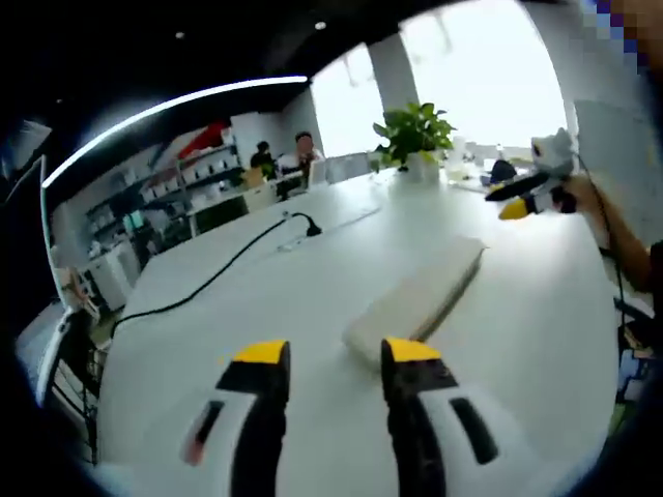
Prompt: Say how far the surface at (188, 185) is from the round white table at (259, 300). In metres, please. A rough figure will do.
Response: 4.74

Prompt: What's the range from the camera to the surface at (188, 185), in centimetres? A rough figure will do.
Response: 367

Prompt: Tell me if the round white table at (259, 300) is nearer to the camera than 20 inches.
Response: Yes.

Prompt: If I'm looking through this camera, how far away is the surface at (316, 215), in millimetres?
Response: 659

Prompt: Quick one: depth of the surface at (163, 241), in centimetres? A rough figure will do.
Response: 299

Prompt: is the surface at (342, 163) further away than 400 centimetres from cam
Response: No.

